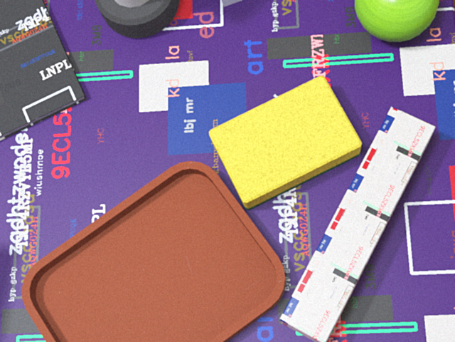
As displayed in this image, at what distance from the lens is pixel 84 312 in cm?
68.5

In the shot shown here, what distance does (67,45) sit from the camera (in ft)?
2.498

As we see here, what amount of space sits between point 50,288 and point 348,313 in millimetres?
258

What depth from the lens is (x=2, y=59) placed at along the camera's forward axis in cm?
75.4

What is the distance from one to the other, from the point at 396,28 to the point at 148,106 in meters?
0.232

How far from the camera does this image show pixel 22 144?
73.8 cm

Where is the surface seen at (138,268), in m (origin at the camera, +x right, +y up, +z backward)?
(-0.077, -0.085, -0.690)

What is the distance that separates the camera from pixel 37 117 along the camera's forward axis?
733 mm

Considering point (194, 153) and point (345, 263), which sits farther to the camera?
point (194, 153)

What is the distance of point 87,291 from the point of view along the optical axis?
69.0cm

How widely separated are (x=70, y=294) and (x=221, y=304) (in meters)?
0.133

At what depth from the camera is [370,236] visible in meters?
0.643

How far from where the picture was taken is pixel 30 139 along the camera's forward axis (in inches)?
29.08

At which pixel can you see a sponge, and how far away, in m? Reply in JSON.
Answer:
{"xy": [286, 142], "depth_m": 0.678}

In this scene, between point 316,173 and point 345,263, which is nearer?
point 345,263

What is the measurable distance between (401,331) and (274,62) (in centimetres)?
26.5

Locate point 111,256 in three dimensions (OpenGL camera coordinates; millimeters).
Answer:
(-101, -75, -696)

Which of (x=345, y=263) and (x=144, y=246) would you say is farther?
(x=144, y=246)
